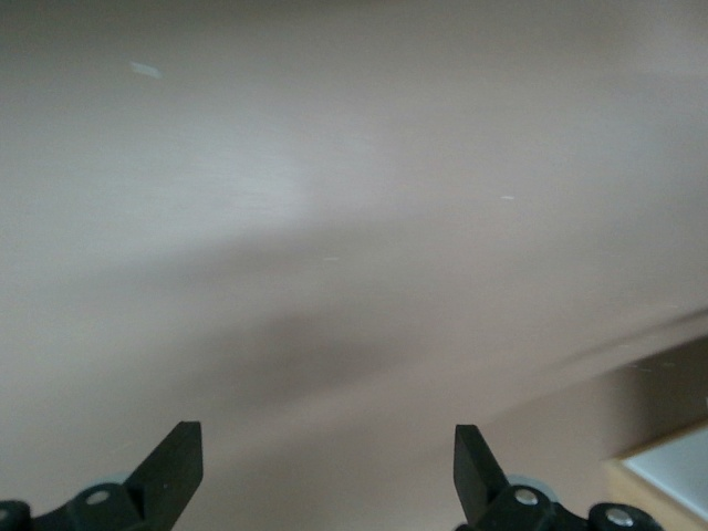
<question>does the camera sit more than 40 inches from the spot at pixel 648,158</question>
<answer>No</answer>
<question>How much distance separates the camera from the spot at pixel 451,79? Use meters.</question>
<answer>0.361 meters</answer>
